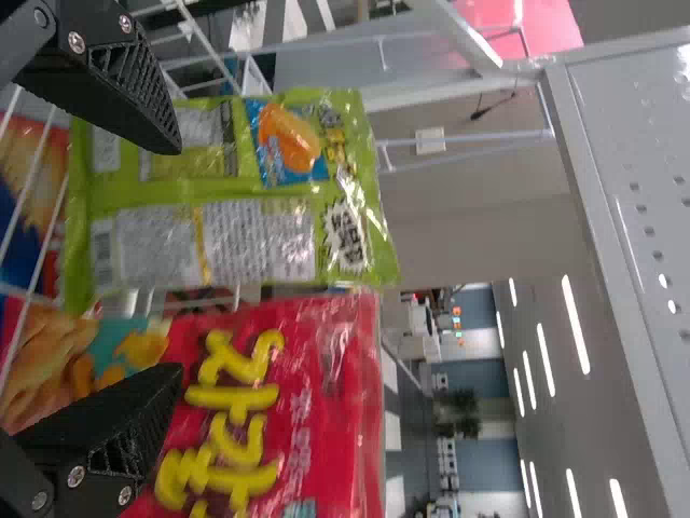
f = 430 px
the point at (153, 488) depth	19.3 cm
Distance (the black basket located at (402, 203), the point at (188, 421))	no black basket in view
